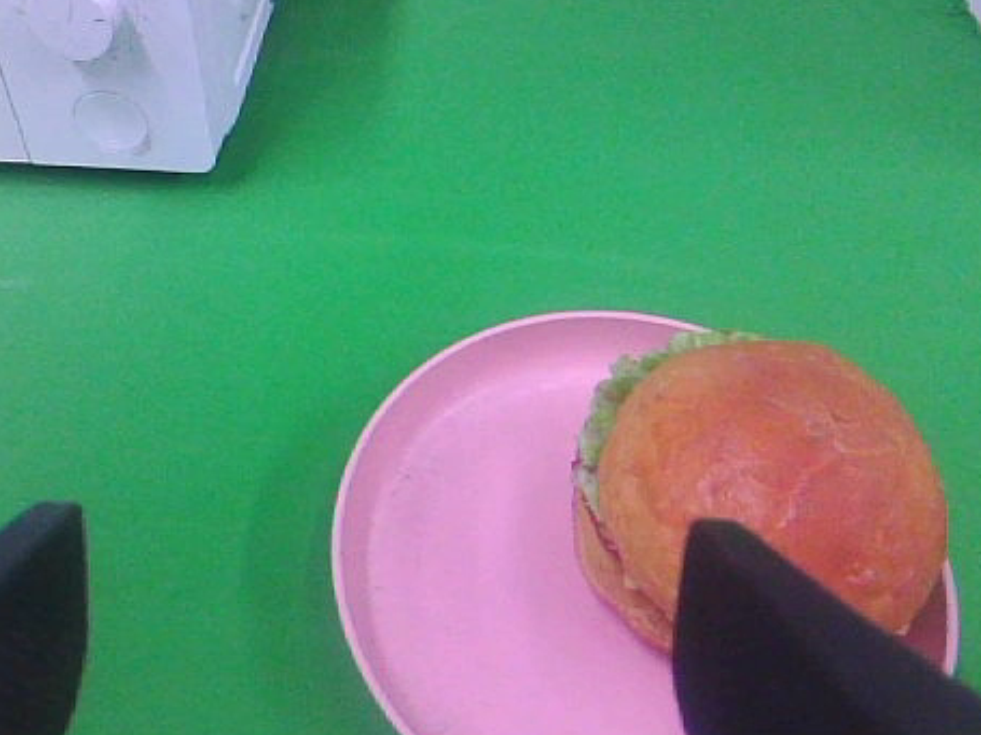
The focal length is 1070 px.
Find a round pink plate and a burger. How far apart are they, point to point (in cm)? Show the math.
Round pink plate: at (458, 561), depth ≈ 39.1 cm
Burger: at (762, 473), depth ≈ 30.7 cm
Offset across the image ≈ 9.3 cm
Depth offset = 39.1 - 30.7 = 8.4 cm
Total distance = sqrt(offset across the image^2 + depth offset^2) = sqrt(9.3^2 + 8.4^2) = 12.5 cm
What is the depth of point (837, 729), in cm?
9.1
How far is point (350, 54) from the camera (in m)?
0.628
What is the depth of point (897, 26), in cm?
63.9
